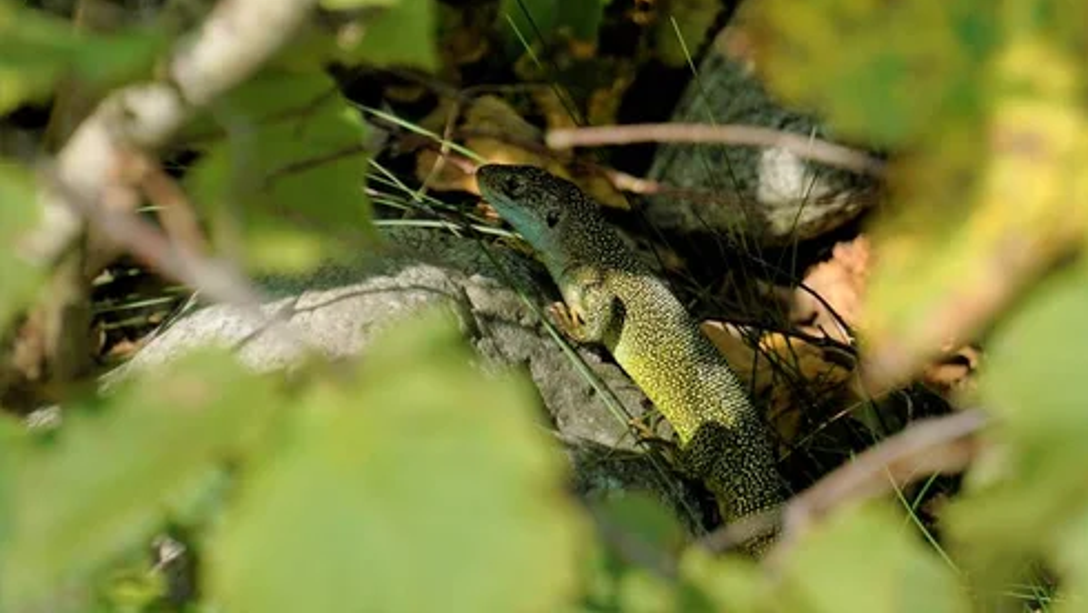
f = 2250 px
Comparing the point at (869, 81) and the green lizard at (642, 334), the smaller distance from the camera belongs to the point at (869, 81).
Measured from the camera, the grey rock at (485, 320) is fifty-one centimetres away.
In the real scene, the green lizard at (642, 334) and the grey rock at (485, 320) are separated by ten centimetres, point to point.
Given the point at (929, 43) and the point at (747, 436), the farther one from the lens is the point at (747, 436).
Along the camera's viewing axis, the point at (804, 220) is fifty-eight centimetres out.
